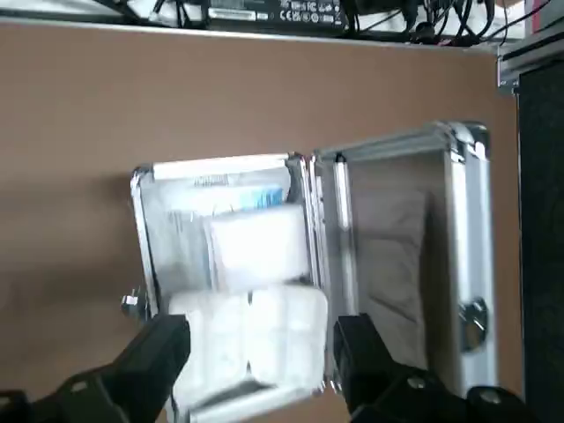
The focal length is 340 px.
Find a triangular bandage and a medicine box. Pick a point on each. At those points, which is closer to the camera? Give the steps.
Triangular bandage: at (286, 339), depth ≈ 34.2 cm
Medicine box: at (407, 264), depth ≈ 26.3 cm
Depths: 26.3 < 34.2
Closer to the camera: medicine box
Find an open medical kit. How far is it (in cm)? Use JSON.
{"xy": [145, 237], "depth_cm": 29.2}
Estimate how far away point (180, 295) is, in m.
0.324
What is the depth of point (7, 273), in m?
0.352
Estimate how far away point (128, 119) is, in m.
0.386
